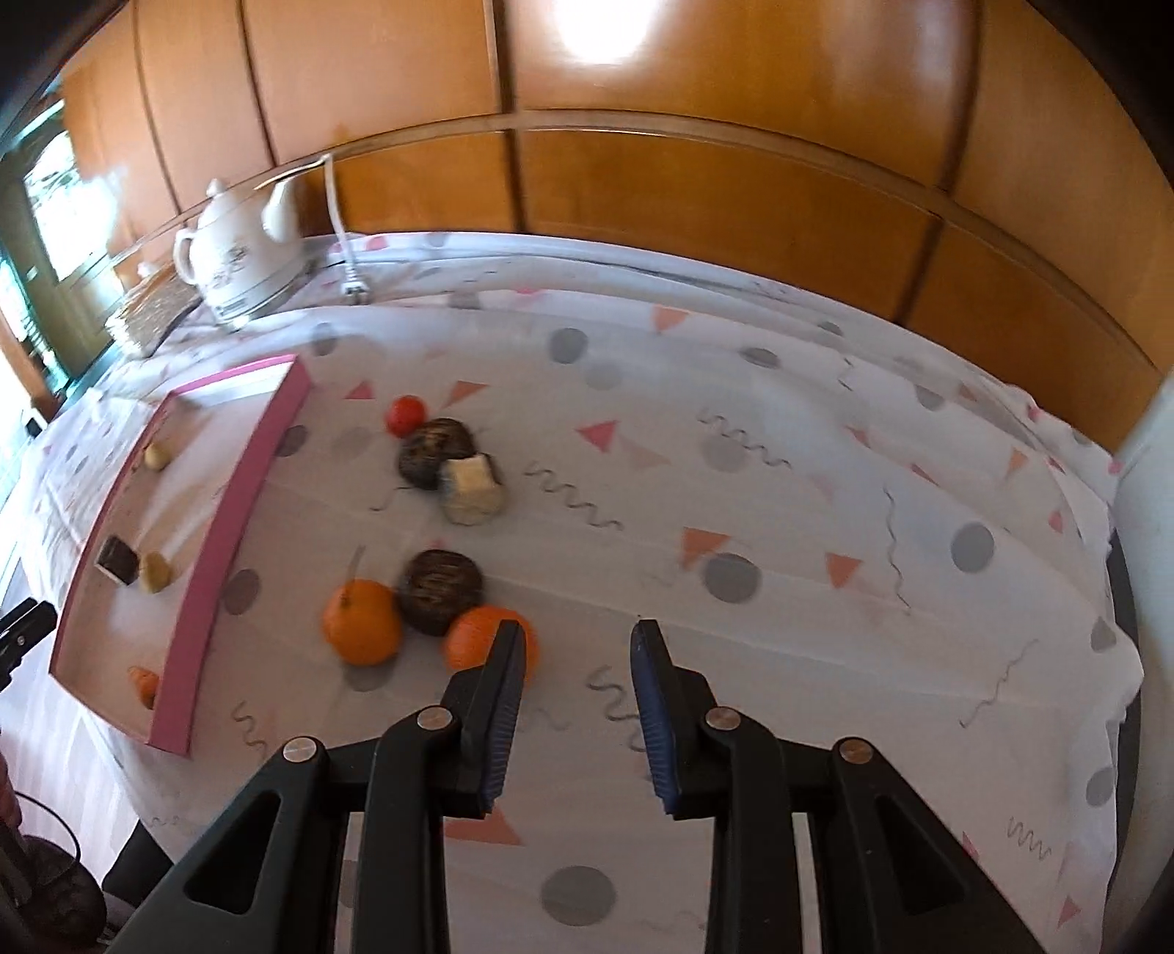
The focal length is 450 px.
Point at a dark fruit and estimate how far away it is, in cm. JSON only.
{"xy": [432, 452], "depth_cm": 24.2}
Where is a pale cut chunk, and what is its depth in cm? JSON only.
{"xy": [473, 487], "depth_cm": 22.2}
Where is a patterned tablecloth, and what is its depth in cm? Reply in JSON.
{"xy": [808, 514], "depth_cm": 24.0}
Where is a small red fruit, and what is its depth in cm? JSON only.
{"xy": [406, 414], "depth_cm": 26.3}
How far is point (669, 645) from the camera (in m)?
0.202
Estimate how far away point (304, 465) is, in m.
0.267
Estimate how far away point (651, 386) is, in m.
0.298
